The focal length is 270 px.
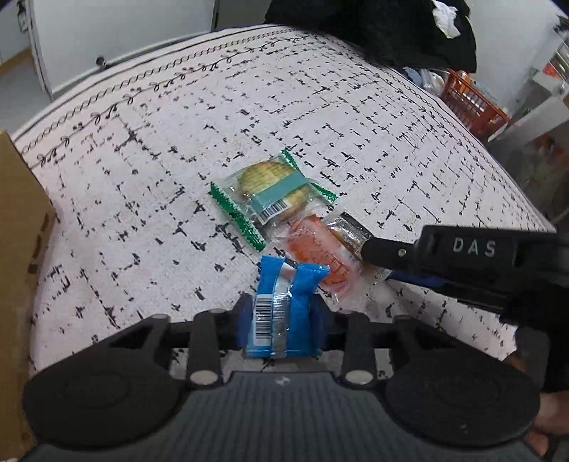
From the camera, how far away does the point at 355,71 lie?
340 mm

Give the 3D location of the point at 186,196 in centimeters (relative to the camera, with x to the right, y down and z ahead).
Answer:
(-7.3, -3.0, 19.2)

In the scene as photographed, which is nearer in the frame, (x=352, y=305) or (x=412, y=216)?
(x=352, y=305)

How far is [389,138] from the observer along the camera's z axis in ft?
0.90

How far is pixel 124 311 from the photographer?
147 millimetres

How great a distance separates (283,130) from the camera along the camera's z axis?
9.60 inches

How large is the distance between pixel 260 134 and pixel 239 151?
3.1cm

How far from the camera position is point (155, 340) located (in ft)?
0.24

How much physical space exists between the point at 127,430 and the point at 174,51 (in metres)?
0.40

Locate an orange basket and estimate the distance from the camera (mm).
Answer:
(469,103), 356 mm

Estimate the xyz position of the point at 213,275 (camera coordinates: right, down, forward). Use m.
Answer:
(-0.046, 0.026, 0.170)

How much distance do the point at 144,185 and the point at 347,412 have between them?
0.672 ft

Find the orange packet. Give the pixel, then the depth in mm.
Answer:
(316, 256), 178 mm

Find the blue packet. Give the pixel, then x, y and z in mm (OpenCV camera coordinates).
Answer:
(280,305), at (-1, 38, 141)

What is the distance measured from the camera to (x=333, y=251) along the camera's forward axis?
0.578 ft

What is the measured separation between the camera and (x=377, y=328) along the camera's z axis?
0.305ft

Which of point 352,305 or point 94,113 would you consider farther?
point 94,113

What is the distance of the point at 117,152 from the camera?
198 millimetres

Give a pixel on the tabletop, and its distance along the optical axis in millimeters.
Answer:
(355,117), 279 millimeters

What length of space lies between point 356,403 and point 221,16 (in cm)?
163.5

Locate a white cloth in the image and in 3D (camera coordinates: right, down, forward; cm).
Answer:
(248, 106), at (-3.4, -13.5, 25.0)

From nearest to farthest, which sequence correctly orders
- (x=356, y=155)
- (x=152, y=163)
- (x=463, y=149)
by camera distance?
(x=152, y=163)
(x=356, y=155)
(x=463, y=149)
